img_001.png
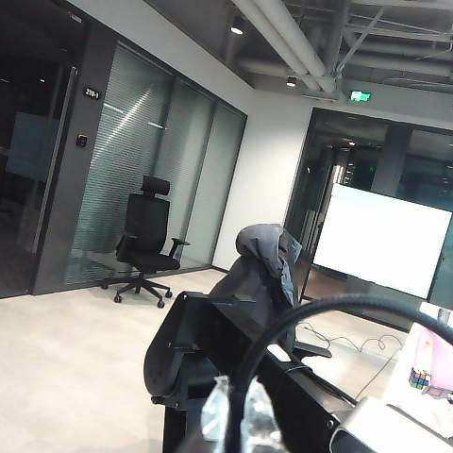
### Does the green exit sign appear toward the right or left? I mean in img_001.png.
right

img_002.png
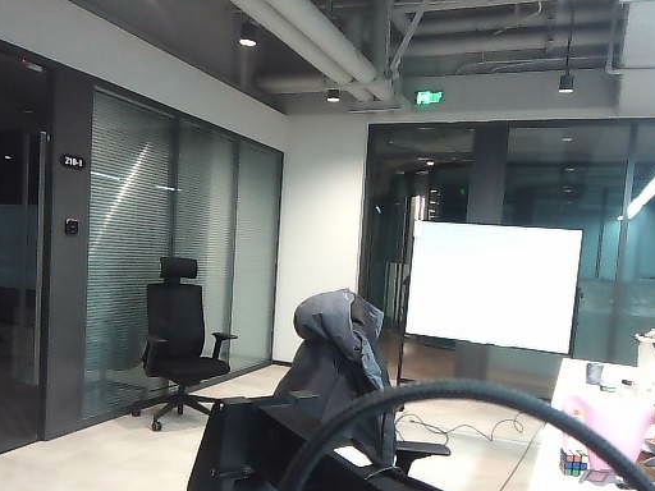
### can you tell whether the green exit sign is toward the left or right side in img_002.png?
right

